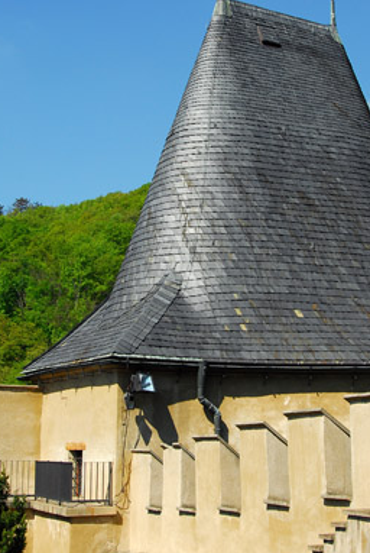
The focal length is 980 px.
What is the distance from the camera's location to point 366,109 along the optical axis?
19820 millimetres

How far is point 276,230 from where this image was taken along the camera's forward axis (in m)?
16.4

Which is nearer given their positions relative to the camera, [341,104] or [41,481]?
[41,481]

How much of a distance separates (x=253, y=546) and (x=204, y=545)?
133 centimetres

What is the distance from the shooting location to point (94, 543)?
1382cm

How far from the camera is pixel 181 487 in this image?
1208 centimetres

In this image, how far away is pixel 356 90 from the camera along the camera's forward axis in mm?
19999

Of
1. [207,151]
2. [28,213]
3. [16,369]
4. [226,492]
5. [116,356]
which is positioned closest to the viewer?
[226,492]

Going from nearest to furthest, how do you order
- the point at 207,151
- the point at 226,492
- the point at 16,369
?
the point at 226,492
the point at 207,151
the point at 16,369

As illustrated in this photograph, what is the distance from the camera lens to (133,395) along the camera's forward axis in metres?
14.0

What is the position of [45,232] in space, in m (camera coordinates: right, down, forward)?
(-9.52, -3.02, 67.23)

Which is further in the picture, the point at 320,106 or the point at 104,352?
the point at 320,106

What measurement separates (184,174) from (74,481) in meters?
5.45

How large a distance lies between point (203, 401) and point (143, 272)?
2903 millimetres

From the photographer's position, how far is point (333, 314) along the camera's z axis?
50.8ft

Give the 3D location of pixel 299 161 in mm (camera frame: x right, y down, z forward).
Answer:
(2073, -2073, 17650)

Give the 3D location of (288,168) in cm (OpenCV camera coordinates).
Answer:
(184, -192, 1741)

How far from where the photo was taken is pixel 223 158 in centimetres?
1702

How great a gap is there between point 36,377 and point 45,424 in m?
0.86

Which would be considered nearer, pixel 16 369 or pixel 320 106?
pixel 320 106

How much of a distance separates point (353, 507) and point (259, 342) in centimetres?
655

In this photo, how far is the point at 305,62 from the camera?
19.5 m

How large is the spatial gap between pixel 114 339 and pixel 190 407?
1.49 metres
